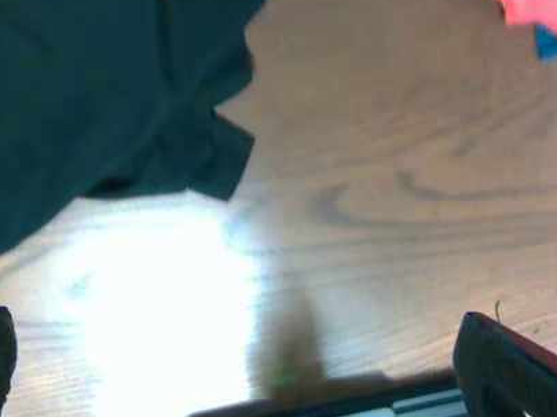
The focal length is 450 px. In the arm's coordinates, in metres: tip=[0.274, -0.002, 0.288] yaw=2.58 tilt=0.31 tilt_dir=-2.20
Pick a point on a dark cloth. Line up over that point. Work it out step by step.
Dark cloth: at (24, 62)
Going straight down, the gripper lands at: (229, 182)
Gap right in the image ~ -0.175 m
Gap up in the image ~ 0.101 m
Image right, in the arm's axes = (cos(yaw), sin(yaw)) = (cos(2.58), sin(2.58)) = (-0.846, 0.533)
Image up, in the arm's axes = (-sin(yaw), cos(yaw)) = (-0.533, -0.846)
Move = gap right * image right + gap up * image up = -0.175 * (-0.846, 0.533) + 0.101 * (-0.533, -0.846) = (0.094, -0.179) m
Goal = tip + move = (0.274, -0.002) + (0.094, -0.179) = (0.368, -0.181) m
Length of the move = sqrt(0.094**2 + (-0.179)**2) = 0.202 m
Already lined up (within 0.02 m)? 0.202 >= 0.02, so no
